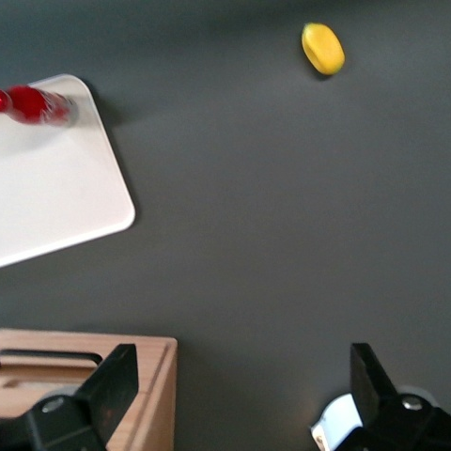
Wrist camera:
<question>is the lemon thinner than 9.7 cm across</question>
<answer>yes</answer>
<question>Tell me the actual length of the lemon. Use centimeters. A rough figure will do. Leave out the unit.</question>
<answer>9</answer>
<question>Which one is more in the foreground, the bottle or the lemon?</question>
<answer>bottle</answer>
